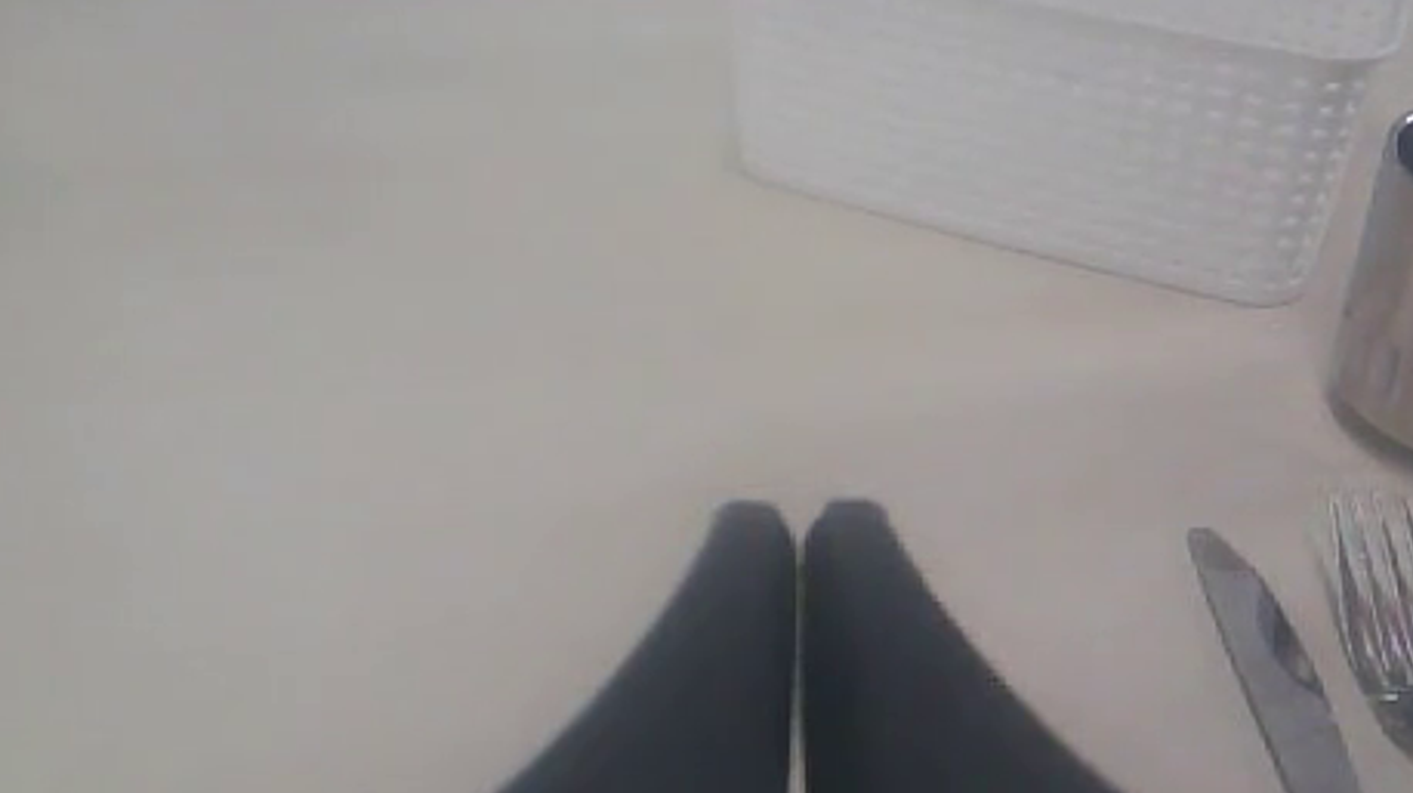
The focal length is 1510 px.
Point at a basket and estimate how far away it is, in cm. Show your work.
Pixel: (1062, 41)
Edges: (728, 8), (1363, 105)
Size in pixels = sqrt((1363 - 728)^2 + (105 - 8)^2) = 642 px
Physical size: about 19.8 cm
Depth = focal length * physical size / size in pixels = 1510 * 19.8 / 642 = 46.6 cm
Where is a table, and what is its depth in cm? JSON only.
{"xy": [294, 340], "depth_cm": 45.8}
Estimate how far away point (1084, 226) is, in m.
0.488
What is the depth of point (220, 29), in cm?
64.3
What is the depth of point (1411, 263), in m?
0.390
